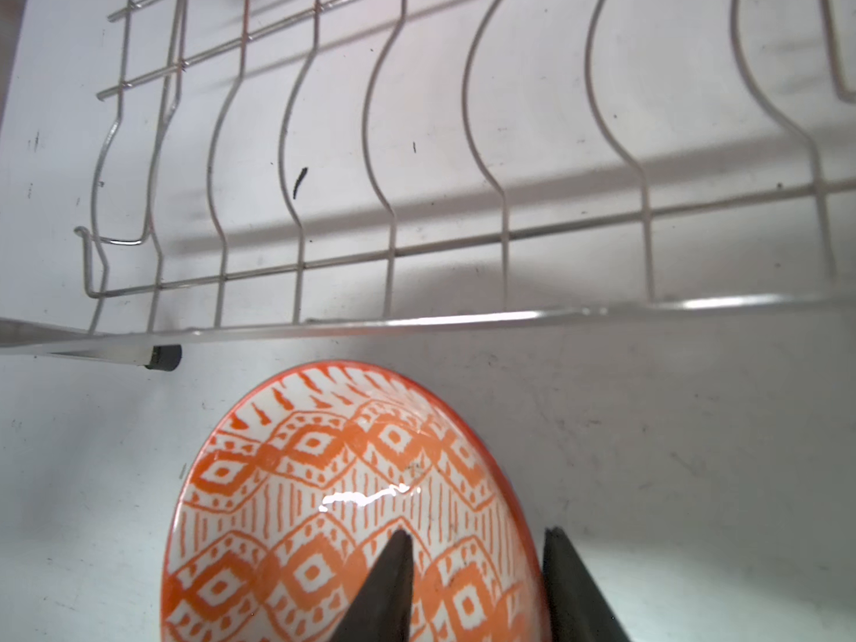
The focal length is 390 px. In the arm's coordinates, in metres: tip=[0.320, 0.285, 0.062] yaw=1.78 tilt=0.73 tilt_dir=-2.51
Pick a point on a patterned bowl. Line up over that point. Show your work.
Patterned bowl: at (341, 457)
Where the gripper would land: (520, 500)
Error right in the picture ≈ -0.050 m
Error up in the picture ≈ 0.016 m
Picture right, in the arm's axes = (cos(yaw), sin(yaw)) = (cos(1.78), sin(1.78)) = (-0.208, 0.978)
Picture up, in the arm's axes = (-sin(yaw), cos(yaw)) = (-0.978, -0.208)
Move = error right × picture right + error up × picture up = -0.050 × (-0.208, 0.978) + 0.016 × (-0.978, -0.208) = (-0.005, -0.052) m
Target = tip + move = (0.320, 0.285) + (-0.005, -0.052) = (0.315, 0.233) m
Length of the move = √((-0.005)² + (-0.052)²) = 0.052 m
Lined up already (within 0.02 m)? 0.052 ≥ 0.02, so no
